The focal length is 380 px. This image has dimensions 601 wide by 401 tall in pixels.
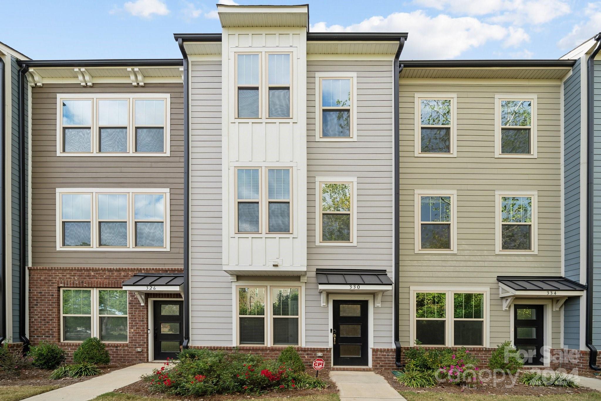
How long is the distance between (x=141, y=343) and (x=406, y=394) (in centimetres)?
707

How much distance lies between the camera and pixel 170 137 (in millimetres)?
10602

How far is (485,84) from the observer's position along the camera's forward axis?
10656 millimetres

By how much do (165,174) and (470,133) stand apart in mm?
8658

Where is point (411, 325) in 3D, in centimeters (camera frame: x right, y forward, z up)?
(301, 1019, -337)

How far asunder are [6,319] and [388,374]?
10.00 meters

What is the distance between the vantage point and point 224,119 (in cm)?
954

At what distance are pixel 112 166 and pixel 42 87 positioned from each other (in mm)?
3108

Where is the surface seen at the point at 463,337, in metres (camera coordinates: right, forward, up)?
(4.44, 10.27, -3.73)

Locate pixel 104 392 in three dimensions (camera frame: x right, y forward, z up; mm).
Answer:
(-4042, 7742, -3954)

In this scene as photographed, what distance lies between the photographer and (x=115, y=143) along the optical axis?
423 inches

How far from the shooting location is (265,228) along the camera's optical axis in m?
9.32

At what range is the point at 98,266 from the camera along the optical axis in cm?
1052

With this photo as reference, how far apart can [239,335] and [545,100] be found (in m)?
10.7

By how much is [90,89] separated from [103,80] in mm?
435

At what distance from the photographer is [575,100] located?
33.3ft

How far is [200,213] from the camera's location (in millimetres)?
10047

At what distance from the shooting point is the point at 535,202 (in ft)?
34.4
